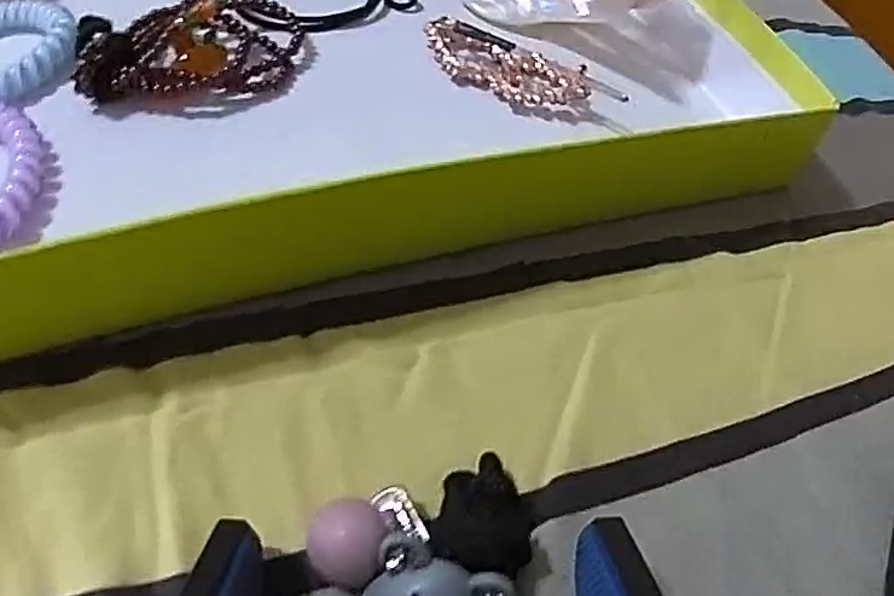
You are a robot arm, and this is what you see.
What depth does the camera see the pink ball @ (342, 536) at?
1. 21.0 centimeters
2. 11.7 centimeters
2
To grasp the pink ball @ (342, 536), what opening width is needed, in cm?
1.2 centimeters
